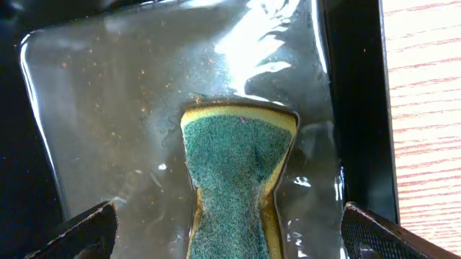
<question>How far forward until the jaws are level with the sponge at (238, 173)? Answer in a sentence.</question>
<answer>In the pointing direction, the distance still to close between the jaws and the sponge at (238, 173) is 1.2 cm.</answer>
